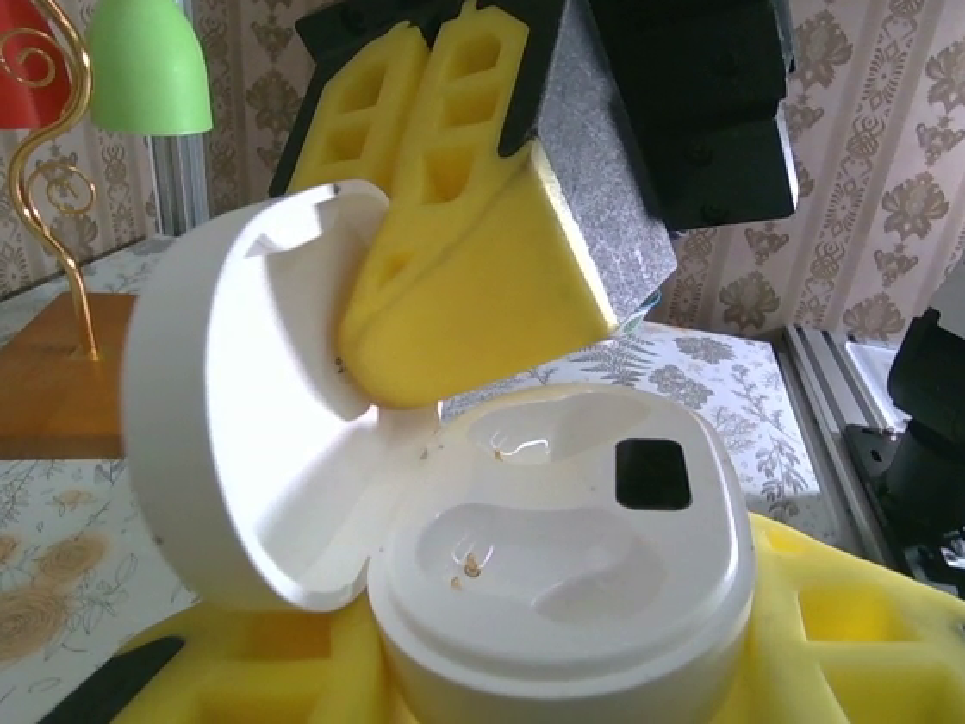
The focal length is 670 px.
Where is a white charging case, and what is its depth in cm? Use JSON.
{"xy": [548, 552], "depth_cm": 6.7}
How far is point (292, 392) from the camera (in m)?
0.071
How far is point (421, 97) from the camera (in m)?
0.106
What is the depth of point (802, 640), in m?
0.060
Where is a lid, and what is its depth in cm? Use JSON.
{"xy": [269, 474], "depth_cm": 6.3}
